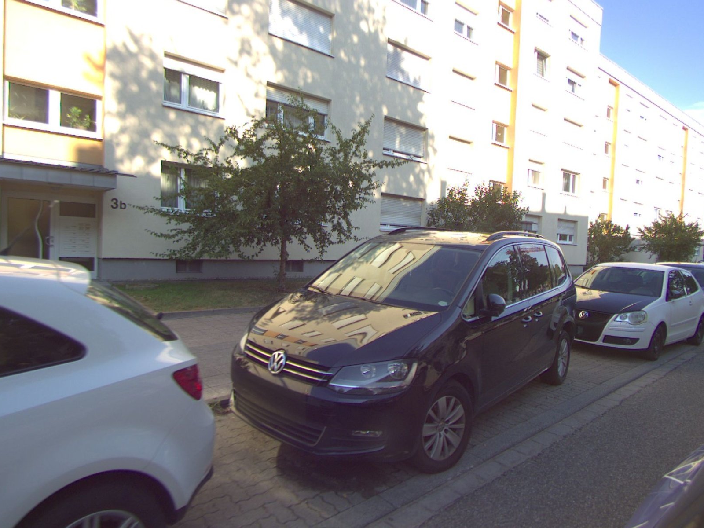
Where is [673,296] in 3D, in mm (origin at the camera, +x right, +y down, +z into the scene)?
(5052, 494, 7198)

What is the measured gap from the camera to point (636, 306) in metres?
6.80

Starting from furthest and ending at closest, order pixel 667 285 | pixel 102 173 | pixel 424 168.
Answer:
pixel 424 168 → pixel 102 173 → pixel 667 285

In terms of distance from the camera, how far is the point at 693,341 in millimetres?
8560

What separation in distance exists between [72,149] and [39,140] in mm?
675

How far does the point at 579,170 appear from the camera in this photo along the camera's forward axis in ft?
87.6

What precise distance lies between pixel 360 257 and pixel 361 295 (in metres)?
0.88

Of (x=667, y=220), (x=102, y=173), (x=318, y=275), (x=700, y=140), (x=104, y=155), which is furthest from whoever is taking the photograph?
(x=700, y=140)

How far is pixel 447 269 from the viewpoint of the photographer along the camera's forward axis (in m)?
5.75

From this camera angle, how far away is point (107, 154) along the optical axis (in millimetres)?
10410

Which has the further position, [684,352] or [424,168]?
[424,168]

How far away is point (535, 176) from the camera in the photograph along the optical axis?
937 inches

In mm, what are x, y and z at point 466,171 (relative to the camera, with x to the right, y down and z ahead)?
(5025, -3910, 19522)

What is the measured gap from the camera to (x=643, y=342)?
6749 millimetres

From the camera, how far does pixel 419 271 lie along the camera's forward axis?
5.10 metres

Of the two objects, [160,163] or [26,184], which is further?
[160,163]

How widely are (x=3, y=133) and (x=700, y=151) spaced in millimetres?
61184

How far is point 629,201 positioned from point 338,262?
41.4 m

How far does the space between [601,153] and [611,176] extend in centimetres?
343

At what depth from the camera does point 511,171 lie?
22.1 m

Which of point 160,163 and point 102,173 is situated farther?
point 160,163

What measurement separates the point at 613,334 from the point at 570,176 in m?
24.4

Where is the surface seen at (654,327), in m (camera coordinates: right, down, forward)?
(4.46, 0.91, 6.75)
